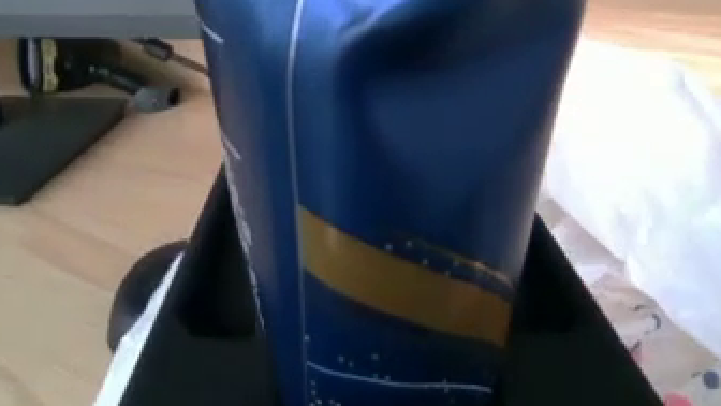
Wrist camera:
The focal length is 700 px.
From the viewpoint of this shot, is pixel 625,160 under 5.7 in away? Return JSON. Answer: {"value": false}
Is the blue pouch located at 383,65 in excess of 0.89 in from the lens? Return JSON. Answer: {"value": true}
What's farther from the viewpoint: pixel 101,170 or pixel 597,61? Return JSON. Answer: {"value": "pixel 101,170"}
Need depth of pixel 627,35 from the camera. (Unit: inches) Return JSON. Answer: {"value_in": 18.2}
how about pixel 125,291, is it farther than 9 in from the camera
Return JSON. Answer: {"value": true}
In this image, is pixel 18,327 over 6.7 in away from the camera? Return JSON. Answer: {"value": true}
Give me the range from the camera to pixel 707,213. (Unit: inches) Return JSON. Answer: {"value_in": 11.9}
